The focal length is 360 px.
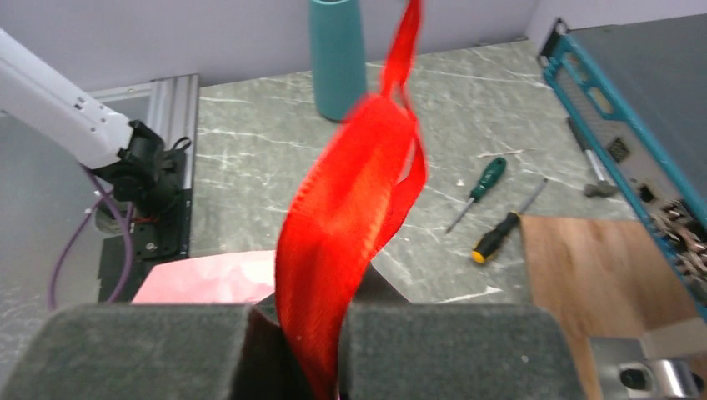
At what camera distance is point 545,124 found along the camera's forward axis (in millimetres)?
653

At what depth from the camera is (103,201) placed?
0.577 metres

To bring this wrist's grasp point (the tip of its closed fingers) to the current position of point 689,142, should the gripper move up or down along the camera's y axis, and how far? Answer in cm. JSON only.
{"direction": "up", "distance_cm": 5.4}

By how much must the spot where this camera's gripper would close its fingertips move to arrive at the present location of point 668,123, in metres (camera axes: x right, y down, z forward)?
(0.207, -0.067, 0.085)

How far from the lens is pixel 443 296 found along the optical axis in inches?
19.65

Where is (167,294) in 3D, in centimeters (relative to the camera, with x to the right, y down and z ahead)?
(-21.9, 10.9, 40.8)

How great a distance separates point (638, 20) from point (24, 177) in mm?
1019

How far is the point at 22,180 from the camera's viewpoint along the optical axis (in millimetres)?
610

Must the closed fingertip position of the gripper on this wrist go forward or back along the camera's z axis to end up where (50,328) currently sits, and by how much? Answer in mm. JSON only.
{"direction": "back", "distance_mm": 117}

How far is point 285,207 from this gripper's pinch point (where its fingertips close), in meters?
0.442

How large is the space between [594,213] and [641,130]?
380mm

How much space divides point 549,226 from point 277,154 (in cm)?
45.2

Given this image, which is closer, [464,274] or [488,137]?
[464,274]

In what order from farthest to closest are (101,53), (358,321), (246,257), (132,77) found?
(132,77), (101,53), (246,257), (358,321)

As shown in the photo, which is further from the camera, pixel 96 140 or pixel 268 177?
pixel 268 177

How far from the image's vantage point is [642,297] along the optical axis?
0.479 m

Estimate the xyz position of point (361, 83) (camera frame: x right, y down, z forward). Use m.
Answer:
(0.002, -0.195, 0.617)

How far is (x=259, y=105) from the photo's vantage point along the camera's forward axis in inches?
27.25

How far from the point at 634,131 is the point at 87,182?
73.6cm

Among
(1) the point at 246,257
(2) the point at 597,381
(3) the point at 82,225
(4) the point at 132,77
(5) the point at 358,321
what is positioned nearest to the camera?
(5) the point at 358,321

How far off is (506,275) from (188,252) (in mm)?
467

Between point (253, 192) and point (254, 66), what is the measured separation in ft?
1.002

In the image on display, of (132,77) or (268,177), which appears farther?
(132,77)

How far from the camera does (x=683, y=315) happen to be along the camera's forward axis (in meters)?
0.466

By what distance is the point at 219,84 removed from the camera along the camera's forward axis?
0.765m

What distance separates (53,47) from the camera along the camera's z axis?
635 mm

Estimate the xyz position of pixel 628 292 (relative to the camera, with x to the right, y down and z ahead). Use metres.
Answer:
(0.362, 0.126, 0.483)
